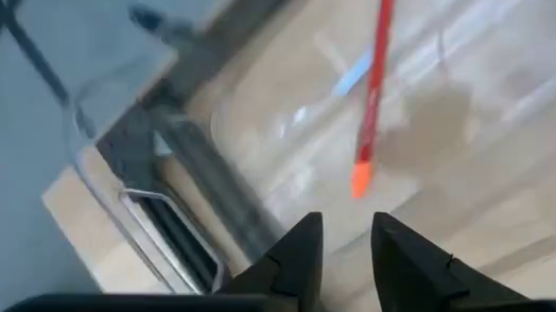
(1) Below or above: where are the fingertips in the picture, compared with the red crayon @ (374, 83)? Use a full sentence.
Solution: The fingertips appear below the red crayon @ (374, 83) in the picture.
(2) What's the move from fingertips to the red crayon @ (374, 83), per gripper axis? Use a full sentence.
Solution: Using the gripper's own axes, the move from the fingertips to the red crayon @ (374, 83) is 2.8 cm right, 3.2 cm up and 14.1 cm forward.
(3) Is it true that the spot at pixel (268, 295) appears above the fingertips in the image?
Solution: No.
